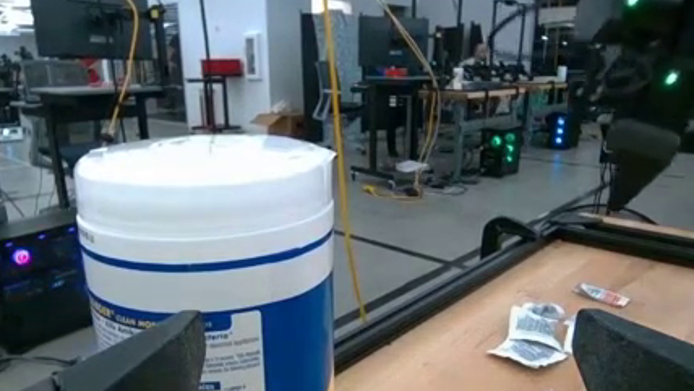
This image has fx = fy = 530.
range to the point at x=498, y=299: 0.57 metres
more distant of the point at x=527, y=109 / the point at x=190, y=156: The point at x=527, y=109
farther object (the point at x=235, y=5 | the point at x=383, y=190): The point at x=235, y=5
the point at x=60, y=203 depth value: 2.45 metres
camera range to the point at x=435, y=57: 4.75 metres
